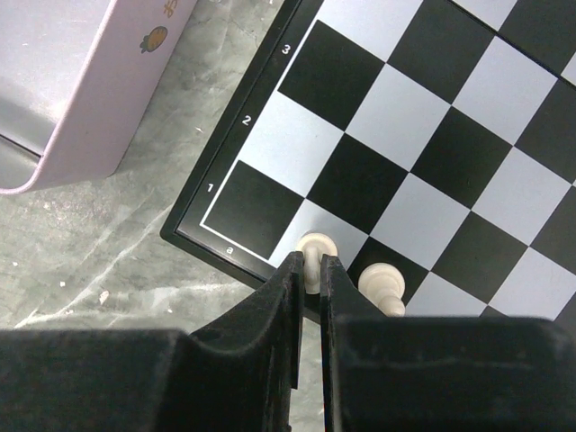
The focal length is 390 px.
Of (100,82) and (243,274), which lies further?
(243,274)

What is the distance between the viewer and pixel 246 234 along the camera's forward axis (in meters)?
0.170

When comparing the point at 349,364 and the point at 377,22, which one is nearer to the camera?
the point at 349,364

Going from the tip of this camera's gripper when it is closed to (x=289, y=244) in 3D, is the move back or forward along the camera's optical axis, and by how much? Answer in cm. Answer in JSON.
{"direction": "forward", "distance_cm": 2.0}

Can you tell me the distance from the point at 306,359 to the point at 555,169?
0.478ft

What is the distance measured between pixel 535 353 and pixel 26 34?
8.48 inches

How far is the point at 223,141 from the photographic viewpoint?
164 mm

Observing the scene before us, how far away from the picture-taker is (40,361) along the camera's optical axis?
36 millimetres

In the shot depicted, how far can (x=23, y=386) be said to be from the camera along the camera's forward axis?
0.114 feet

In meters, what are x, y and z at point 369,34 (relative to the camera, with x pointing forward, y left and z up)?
(0.150, -0.032, 0.071)

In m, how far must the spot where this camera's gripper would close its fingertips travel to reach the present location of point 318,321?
0.042

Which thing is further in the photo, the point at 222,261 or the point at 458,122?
the point at 222,261

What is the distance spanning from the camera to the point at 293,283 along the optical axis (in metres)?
0.127

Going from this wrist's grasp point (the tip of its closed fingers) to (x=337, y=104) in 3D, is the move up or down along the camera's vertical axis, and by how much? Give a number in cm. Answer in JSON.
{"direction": "up", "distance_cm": 6.3}

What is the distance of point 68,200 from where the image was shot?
19.0 centimetres

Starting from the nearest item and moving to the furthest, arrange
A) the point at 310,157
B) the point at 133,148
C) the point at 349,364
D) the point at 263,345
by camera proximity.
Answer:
the point at 349,364
the point at 263,345
the point at 310,157
the point at 133,148

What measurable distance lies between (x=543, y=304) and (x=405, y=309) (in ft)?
0.207

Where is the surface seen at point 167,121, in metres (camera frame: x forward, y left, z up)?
(0.179, 0.053, 0.042)

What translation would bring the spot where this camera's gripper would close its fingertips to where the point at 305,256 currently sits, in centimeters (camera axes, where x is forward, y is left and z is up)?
(1.6, 0.3, 0.1)

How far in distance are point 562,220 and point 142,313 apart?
0.199m

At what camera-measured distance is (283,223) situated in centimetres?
16.7

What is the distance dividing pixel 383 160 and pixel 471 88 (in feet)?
0.149

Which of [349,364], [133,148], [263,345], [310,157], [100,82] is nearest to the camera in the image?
[349,364]

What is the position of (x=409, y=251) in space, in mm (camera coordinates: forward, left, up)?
(165, -53, -15)

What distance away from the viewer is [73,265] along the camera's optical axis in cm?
19.6

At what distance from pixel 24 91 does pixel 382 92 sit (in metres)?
0.154

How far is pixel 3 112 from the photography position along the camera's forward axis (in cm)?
18.3
